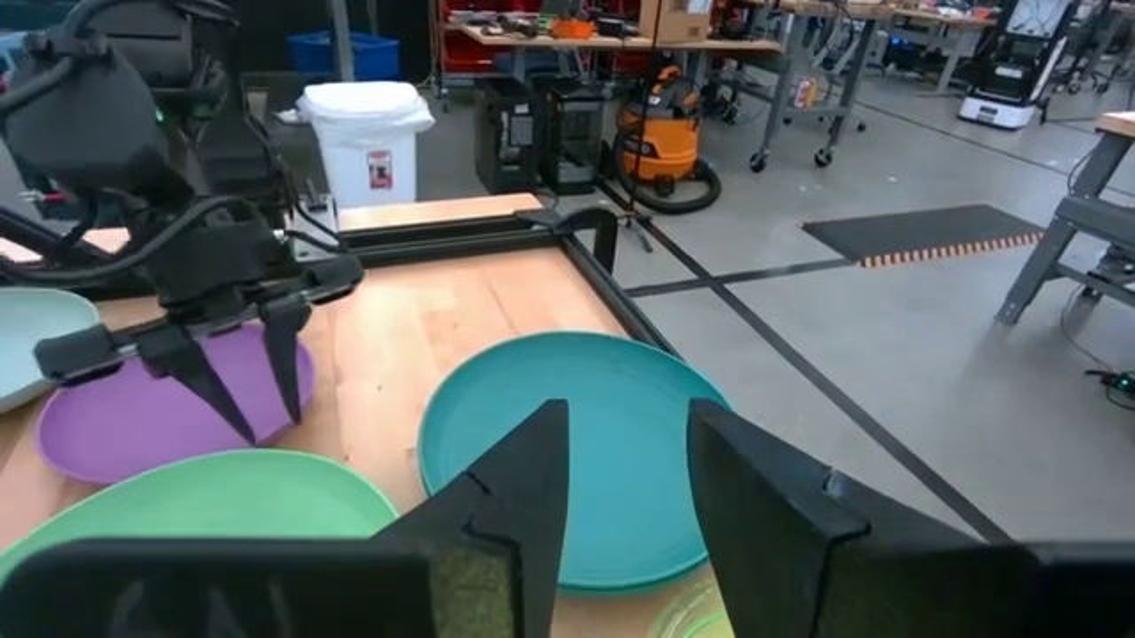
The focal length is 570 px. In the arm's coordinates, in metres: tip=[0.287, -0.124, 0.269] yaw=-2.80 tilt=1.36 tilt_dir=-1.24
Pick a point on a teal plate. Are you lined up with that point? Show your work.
Teal plate: at (628, 387)
Spot straight below the gripper: below the picture
Gap right in the picture ≈ 0.055 m
Gap up in the picture ≈ 0.310 m
Picture right, in the arm's axes = (cos(yaw), sin(yaw)) = (cos(-2.80), sin(-2.80)) = (-0.942, -0.335)
Picture up, in the arm's axes = (-sin(yaw), cos(yaw)) = (0.335, -0.942)
Move = gap right * picture right + gap up * picture up = 0.055 * (-0.942, -0.335) + 0.310 * (0.335, -0.942) = (0.052, -0.310) m
New position = tip + move = (0.287, -0.124) + (0.052, -0.310) = (0.339, -0.434) m
Distance to move = sqrt(0.052^2 + (-0.310)^2) = 0.314 m
Lined up (within 0.02 m)? 0.314 >= 0.02, so no
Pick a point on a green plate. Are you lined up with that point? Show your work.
Green plate: at (250, 493)
Spot straight below the gripper: below the picture
Gap right in the picture ≈ -0.220 m
Gap up in the picture ≈ 0.188 m
Picture right, in the arm's axes = (cos(yaw), sin(yaw)) = (cos(-2.80), sin(-2.80)) = (-0.942, -0.335)
Picture up, in the arm's axes = (-sin(yaw), cos(yaw)) = (0.335, -0.942)
Move = gap right * picture right + gap up * picture up = -0.220 * (-0.942, -0.335) + 0.188 * (0.335, -0.942) = (0.270, -0.103) m
New position = tip + move = (0.287, -0.124) + (0.270, -0.103) = (0.557, -0.227) m
Distance to move = sqrt(0.270^2 + (-0.103)^2) = 0.289 m
Lined up (within 0.02 m)? 0.289 >= 0.02, so no
